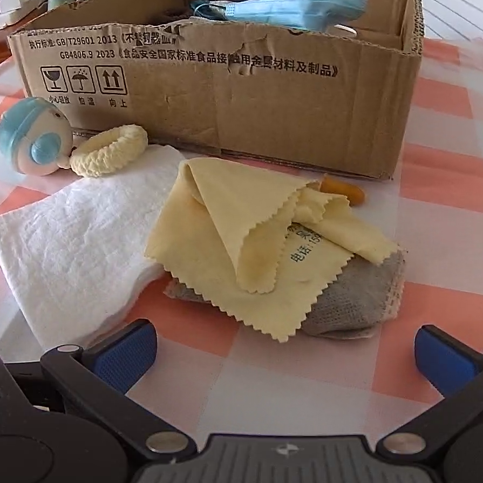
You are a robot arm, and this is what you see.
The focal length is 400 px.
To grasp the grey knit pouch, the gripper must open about 26mm.
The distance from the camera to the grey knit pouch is 150mm.
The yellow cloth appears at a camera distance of 156mm.
